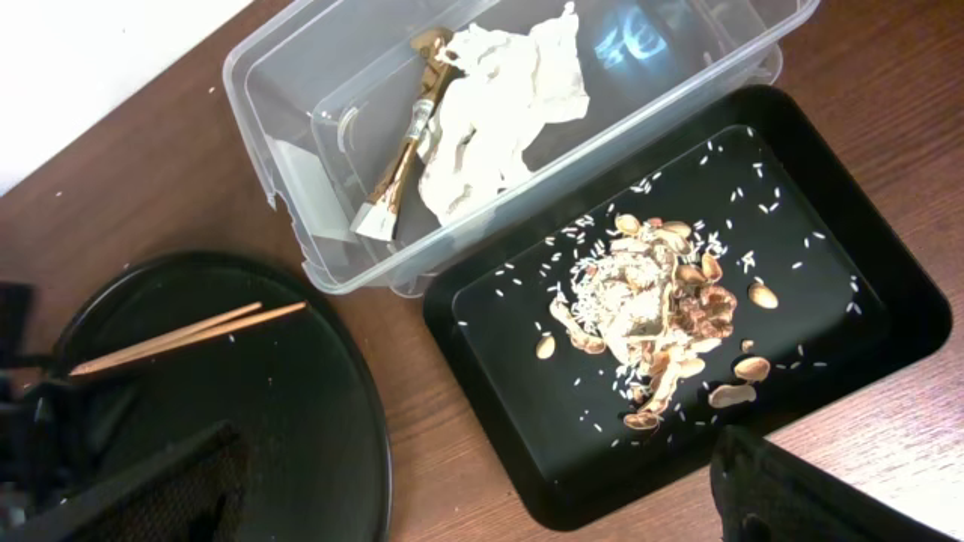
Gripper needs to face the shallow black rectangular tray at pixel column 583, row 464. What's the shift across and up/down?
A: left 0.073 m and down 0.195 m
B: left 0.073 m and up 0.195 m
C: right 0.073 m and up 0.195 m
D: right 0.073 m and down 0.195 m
D
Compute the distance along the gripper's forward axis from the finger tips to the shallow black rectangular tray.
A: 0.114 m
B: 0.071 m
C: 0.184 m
C
